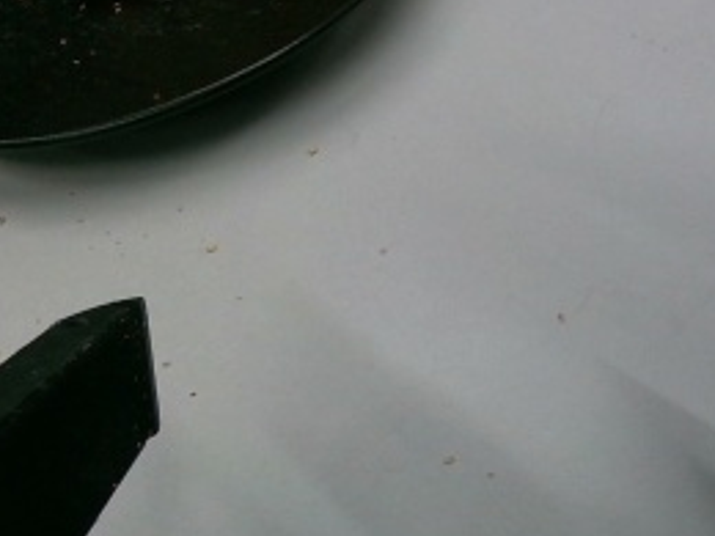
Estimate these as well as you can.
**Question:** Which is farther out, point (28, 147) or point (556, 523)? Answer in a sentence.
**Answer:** Point (28, 147) sits farther back.

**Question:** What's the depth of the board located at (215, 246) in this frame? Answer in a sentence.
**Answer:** The camera is 6.1 inches from the board located at (215, 246).

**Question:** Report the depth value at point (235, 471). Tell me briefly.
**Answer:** Maybe 4.7 inches.

